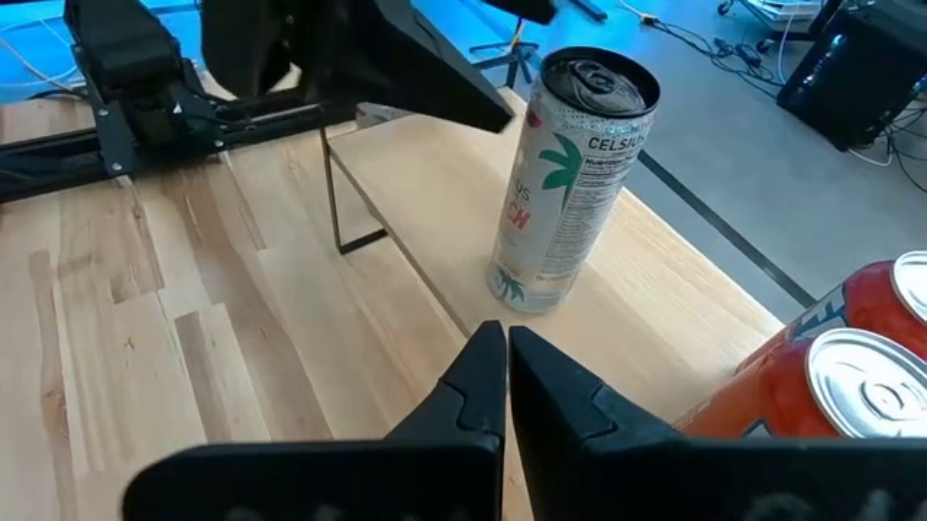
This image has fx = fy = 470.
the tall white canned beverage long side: 16.1 cm
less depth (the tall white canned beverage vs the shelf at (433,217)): The tall white canned beverage
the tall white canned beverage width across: 5.5 cm
